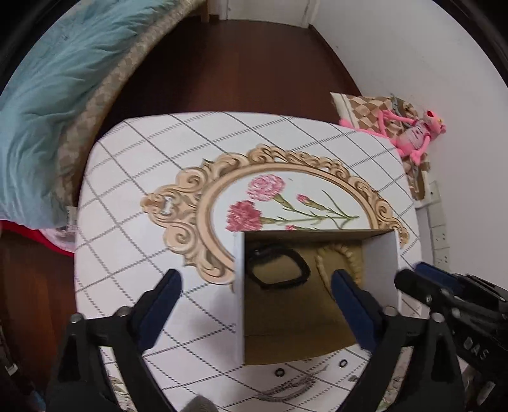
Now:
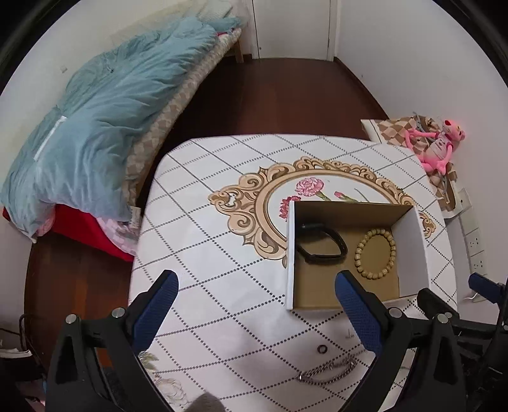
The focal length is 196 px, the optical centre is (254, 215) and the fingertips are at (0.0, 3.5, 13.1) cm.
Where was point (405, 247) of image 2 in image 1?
[377, 269]
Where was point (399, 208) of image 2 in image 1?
[377, 230]
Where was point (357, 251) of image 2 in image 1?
[321, 273]
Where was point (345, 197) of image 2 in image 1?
[310, 203]
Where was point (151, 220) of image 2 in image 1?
[83, 232]
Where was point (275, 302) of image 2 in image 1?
[226, 331]
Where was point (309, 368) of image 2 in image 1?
[268, 388]
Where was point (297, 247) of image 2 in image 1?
[249, 273]
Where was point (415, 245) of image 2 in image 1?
[389, 272]
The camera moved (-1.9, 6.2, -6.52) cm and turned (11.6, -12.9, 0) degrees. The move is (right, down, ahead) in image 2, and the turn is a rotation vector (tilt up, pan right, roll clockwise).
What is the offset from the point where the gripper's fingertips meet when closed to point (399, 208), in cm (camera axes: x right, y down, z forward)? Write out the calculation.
Same point in image 1: (377, 230)
Lens distortion: too large to triangulate
Depth by eye ≈ 21.0 cm
Right of the camera ≈ 19.4 cm
Down from the camera ≈ -1.0 cm
From the fingertips = (right, down, depth) - fingertips = (19.4, -1.0, 21.0) - (0.0, 3.5, 13.1) = (19.4, -4.5, 7.9) cm
Between the fingers? no
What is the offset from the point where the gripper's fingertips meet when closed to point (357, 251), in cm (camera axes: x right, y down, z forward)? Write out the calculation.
Same point in image 1: (321, 273)
Lens distortion: noticeable, but triangulation still works here
With the camera's turn undone = (321, 273) rotated by (-11.6, 12.9, 0) degrees = (385, 330)
Parallax in y = 330 - 251 = 79 px
Pixels from centre = 330 - 215 = 115 px
Depth = (focal length × move down - pixels from centre × move ahead) / parallax = (196 × 6.2 - 115 × (-6.52)) / 79 = (1215.2 - (-749.8)) / 79 = 1965 / 79 = 24.9 cm
Right of the camera ≈ 14.6 cm
Down from the camera ≈ 5.2 cm
From the fingertips = (right, down, depth) - fingertips = (14.6, 5.2, 24.9) - (0.0, 3.5, 13.1) = (14.6, 1.7, 11.8) cm
Between the fingers? no
